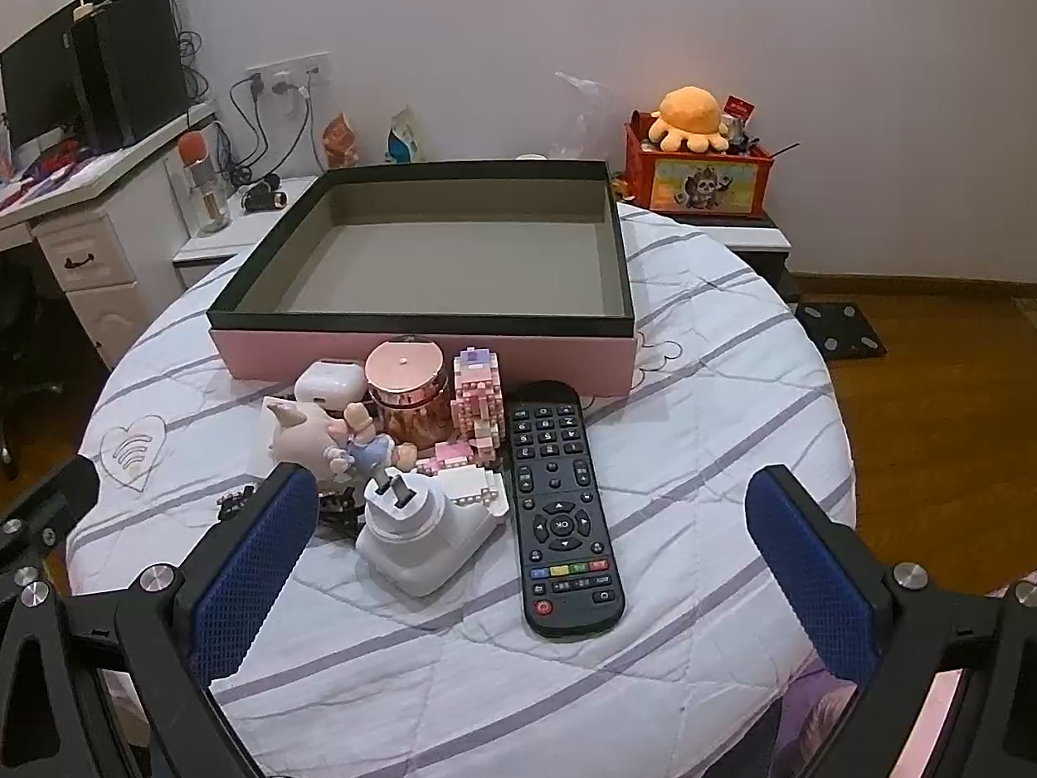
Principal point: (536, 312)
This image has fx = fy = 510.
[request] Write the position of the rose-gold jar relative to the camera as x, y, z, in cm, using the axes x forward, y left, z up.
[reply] 27.4, 6.6, -2.4
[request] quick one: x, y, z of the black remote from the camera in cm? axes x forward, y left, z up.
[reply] 21.7, -1.8, -11.1
